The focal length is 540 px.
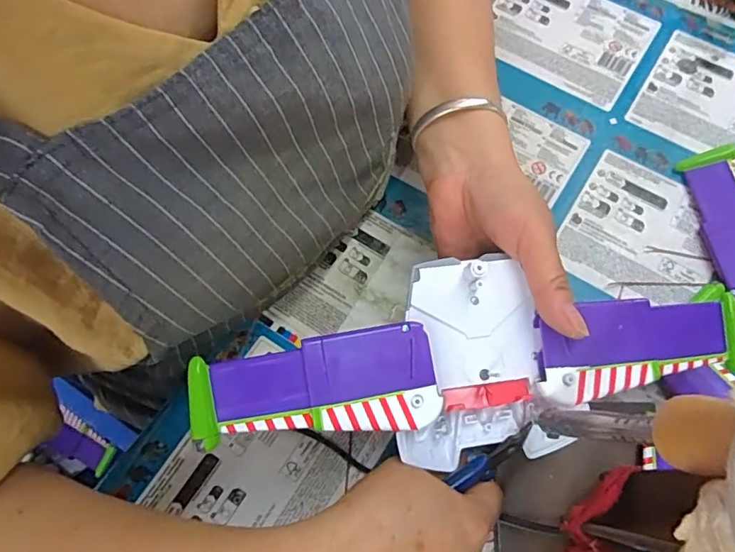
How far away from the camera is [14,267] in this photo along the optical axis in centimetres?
20.2

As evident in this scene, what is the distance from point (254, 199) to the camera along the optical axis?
260 millimetres

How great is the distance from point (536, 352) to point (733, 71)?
1.050 ft

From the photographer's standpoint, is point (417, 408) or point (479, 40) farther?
point (479, 40)

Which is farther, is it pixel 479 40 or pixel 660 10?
pixel 660 10

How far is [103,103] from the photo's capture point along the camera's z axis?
19.8cm

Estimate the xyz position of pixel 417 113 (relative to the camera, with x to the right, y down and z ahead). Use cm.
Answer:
(3.1, -10.2, 33.5)

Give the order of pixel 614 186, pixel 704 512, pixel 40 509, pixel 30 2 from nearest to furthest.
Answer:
pixel 704 512 → pixel 30 2 → pixel 40 509 → pixel 614 186

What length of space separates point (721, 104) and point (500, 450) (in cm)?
33.8

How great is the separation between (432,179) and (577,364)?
5.26 inches

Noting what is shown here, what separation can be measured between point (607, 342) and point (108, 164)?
25.1cm

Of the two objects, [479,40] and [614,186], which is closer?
[479,40]

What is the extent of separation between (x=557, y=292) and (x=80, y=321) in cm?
22.1

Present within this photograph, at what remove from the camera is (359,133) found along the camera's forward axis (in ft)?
0.954

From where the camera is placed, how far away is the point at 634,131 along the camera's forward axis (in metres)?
0.409

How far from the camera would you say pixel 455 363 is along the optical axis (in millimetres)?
287

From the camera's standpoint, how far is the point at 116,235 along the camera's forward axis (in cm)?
21.5

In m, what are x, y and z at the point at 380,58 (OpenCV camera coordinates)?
(0.007, -0.109, 0.269)

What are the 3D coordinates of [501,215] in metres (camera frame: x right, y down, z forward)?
(0.073, -0.033, 0.286)

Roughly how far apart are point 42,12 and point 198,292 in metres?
0.121

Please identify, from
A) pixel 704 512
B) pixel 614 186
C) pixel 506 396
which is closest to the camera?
pixel 704 512

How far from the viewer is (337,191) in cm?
30.7

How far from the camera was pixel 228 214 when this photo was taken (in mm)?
249
